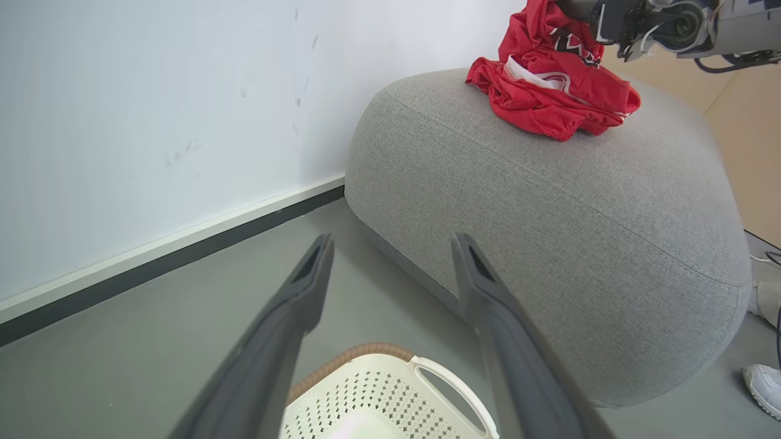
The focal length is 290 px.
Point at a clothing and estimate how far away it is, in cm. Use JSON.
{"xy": [557, 95], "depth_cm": 32.7}
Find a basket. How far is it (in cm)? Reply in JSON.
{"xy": [367, 397], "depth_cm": 37.2}
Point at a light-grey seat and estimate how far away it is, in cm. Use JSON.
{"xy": [598, 215], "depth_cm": 30.6}
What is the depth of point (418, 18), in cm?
56.0
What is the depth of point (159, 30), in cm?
30.1
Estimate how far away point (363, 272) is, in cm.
56.8
